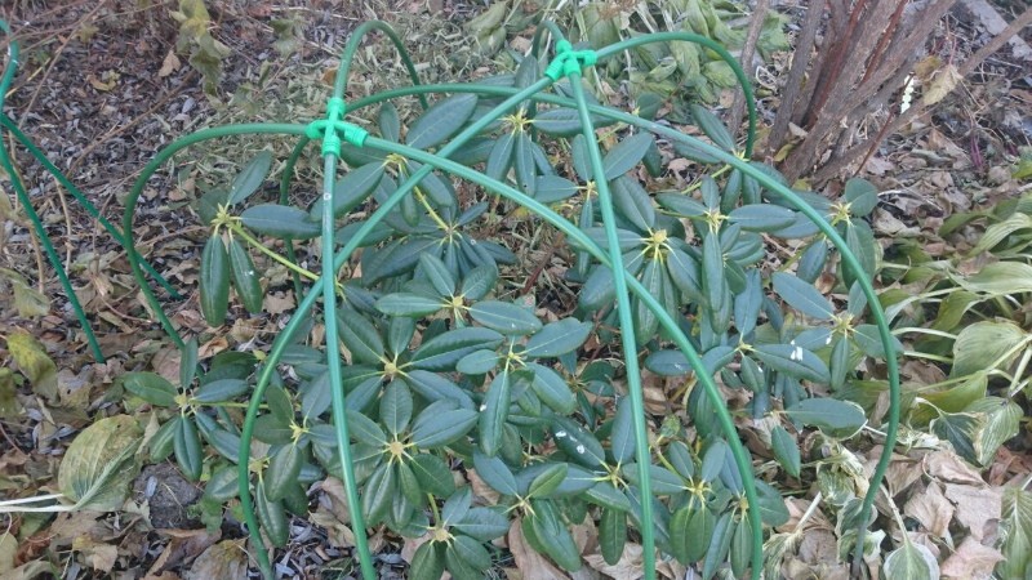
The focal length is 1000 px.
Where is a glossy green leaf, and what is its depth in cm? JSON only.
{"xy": [453, 347], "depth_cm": 115.2}
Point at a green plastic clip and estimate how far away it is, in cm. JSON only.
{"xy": [336, 129], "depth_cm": 110.3}
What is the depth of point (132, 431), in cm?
150.1
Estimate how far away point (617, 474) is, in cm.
119.8
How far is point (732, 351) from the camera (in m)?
1.239
